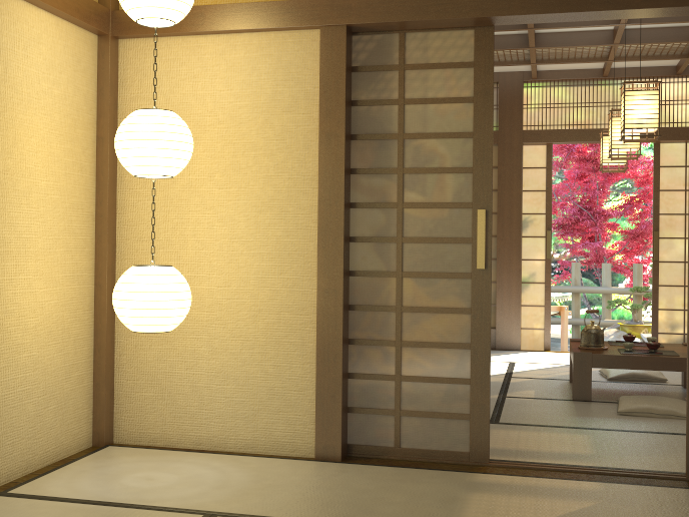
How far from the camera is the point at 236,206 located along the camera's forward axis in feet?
15.5

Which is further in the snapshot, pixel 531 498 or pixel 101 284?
pixel 101 284

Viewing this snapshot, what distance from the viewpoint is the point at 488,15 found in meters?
4.34

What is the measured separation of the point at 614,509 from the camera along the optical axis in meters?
3.78

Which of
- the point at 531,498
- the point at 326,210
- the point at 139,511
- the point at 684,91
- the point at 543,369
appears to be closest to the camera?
the point at 139,511

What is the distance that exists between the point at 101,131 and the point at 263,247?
1096 mm

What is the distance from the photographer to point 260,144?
4.67 meters

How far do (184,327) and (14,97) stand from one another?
4.90ft

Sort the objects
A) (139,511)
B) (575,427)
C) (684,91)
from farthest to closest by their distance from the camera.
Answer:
(684,91) → (575,427) → (139,511)

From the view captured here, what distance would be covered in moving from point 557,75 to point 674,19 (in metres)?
2.41

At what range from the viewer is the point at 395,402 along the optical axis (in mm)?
4660

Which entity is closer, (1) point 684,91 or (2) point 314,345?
(2) point 314,345

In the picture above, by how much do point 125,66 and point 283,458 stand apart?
2.28 meters

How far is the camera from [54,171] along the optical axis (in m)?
4.38

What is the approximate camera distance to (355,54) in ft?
15.4

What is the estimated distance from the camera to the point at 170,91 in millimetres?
4789

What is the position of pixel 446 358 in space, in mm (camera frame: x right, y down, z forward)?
(523, 513, 4602)

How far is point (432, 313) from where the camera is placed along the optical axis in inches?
182

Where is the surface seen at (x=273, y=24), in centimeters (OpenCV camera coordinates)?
(-37, -121, 458)

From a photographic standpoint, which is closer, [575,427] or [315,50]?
[315,50]

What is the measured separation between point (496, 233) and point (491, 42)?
531 cm

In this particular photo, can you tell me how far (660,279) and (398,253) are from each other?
5683 mm

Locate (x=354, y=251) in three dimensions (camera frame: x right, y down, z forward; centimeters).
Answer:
(5, -3, 470)
